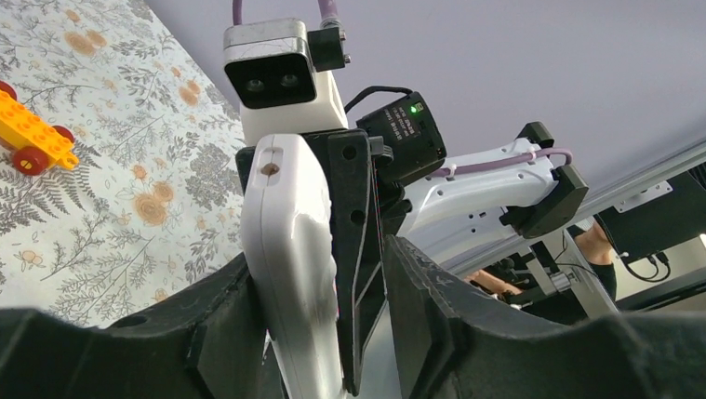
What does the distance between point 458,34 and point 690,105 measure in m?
0.446

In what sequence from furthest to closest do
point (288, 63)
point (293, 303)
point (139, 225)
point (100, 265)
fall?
1. point (139, 225)
2. point (100, 265)
3. point (288, 63)
4. point (293, 303)

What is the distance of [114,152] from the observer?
49.0 centimetres

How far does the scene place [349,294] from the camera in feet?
0.600

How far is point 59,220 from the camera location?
387mm

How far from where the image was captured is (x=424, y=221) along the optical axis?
1.262 feet

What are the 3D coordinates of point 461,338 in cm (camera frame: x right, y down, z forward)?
(1.8, 2.2, 6.5)

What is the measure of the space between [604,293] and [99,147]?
109.7cm

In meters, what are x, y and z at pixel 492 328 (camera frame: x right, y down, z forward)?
(0.022, 0.021, 0.065)

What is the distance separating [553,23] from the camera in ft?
2.324

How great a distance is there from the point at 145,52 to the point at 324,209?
0.685 metres

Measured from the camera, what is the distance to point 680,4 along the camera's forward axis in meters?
0.677

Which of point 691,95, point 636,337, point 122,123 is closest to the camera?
point 636,337

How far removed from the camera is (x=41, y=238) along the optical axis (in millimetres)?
364

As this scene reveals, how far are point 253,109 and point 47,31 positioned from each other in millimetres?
472

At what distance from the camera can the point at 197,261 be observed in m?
0.512

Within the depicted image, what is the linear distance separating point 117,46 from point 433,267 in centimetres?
67.8

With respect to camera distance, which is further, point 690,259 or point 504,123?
point 690,259

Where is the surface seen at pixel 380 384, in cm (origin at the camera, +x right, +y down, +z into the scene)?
(4.6, 30.5, 66.1)

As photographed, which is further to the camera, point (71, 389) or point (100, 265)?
point (100, 265)

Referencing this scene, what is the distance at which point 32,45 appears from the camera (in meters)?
0.469

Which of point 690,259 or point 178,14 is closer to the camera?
point 178,14

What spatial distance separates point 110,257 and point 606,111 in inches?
33.35
